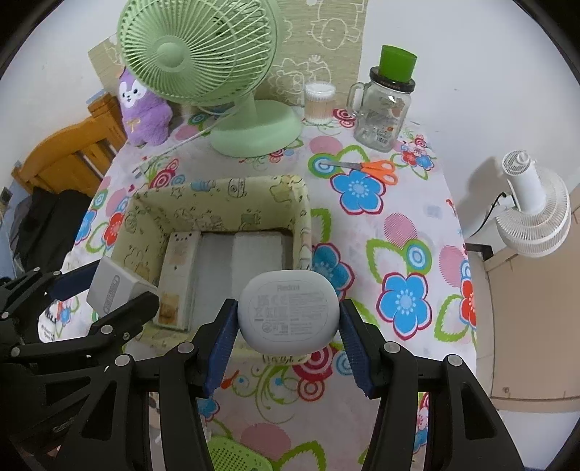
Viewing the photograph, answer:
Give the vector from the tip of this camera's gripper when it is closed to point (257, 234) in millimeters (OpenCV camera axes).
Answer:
(-35, -51, 113)

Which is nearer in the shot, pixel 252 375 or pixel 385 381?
pixel 385 381

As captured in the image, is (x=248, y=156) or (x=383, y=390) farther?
(x=248, y=156)

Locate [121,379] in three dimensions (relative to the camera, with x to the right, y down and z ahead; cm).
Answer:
(-5.7, 4.5, 5.0)

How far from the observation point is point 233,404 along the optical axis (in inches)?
7.94

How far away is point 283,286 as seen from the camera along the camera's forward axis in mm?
110

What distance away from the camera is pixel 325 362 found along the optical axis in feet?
0.721

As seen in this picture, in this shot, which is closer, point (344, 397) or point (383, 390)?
point (383, 390)

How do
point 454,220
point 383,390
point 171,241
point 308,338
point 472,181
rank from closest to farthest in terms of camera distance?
point 383,390 → point 308,338 → point 171,241 → point 454,220 → point 472,181

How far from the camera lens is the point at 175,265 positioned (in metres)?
0.241

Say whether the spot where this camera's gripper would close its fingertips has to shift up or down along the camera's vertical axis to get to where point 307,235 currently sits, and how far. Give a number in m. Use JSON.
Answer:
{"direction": "up", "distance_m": 0.046}

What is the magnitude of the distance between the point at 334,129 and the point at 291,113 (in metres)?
0.085

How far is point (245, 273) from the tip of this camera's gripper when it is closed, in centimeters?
10.5

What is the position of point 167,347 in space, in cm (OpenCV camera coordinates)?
(-9.2, 7.5, 13.9)

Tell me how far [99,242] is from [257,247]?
12.34 inches

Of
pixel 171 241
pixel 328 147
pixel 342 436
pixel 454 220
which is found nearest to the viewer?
pixel 342 436

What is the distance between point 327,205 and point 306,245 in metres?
0.148

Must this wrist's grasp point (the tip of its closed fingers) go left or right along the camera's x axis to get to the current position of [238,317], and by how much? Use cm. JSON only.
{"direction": "left", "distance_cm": 2.6}

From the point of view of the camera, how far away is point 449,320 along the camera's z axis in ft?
0.743

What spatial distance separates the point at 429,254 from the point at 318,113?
1.008 ft

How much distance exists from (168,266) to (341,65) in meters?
0.456

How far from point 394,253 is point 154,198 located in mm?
296

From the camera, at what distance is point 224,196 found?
0.209 m

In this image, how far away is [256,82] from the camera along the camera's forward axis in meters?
0.210

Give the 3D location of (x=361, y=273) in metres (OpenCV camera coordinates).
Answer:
(0.089, 0.031, 0.259)

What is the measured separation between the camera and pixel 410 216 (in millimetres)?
290

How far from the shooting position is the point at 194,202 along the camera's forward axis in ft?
0.706
